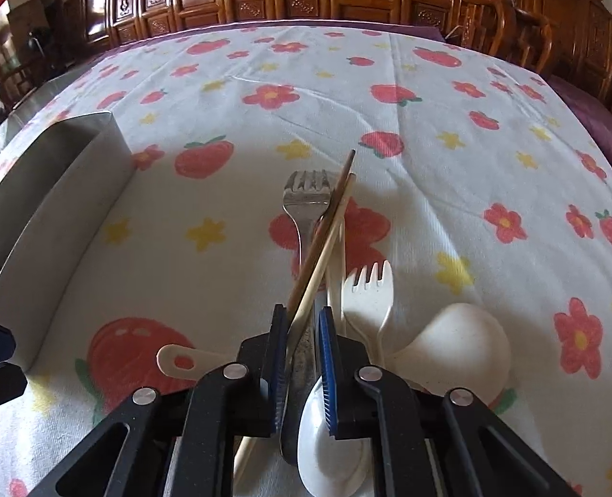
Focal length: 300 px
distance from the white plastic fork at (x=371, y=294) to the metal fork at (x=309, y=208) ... 5.8 centimeters
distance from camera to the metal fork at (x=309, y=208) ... 16.1 centimeters
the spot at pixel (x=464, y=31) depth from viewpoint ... 62.0 centimeters
